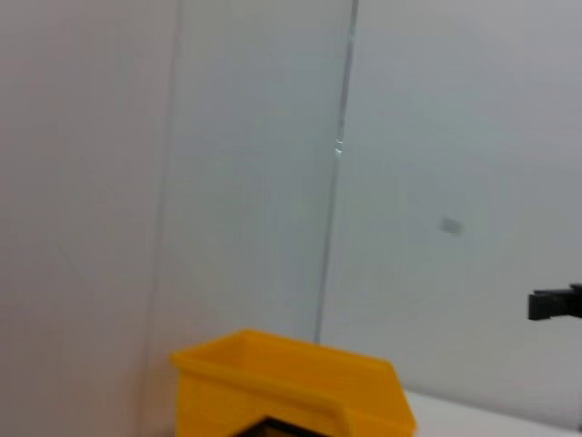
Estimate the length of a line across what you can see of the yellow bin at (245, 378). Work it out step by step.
Physical span ≈ 22.3 cm
Edges: (178, 383), (398, 383)
Span in pixels = 398 - 178 = 220 px
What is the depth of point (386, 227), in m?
0.88
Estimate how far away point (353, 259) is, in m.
0.90
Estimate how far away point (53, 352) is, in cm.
48.9
